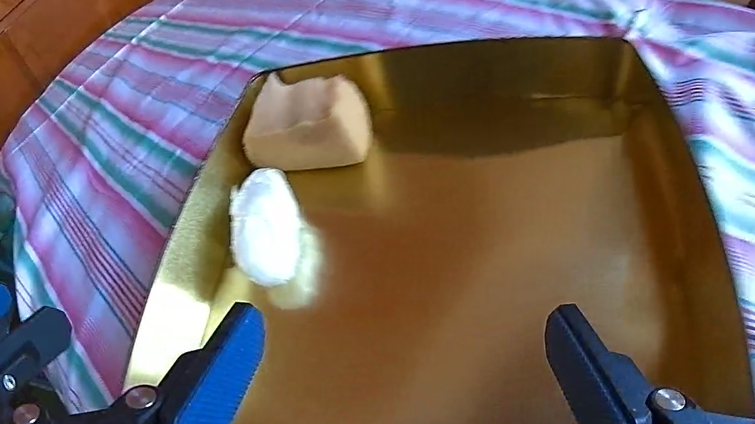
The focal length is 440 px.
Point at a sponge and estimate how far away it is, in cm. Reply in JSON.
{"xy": [313, 123], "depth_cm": 26.6}
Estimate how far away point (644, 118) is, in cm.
25.4
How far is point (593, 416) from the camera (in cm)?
7.8
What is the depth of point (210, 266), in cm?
25.0
